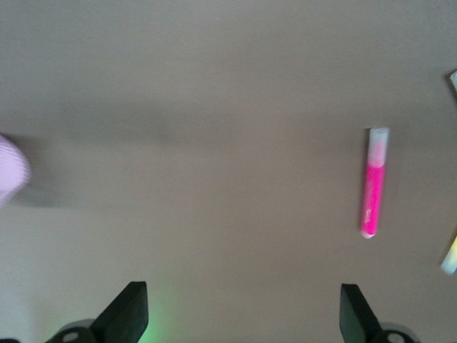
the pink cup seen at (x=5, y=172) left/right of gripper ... Left
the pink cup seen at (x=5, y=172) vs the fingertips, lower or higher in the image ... Higher
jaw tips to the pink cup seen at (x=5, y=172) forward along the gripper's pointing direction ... 16.2 cm
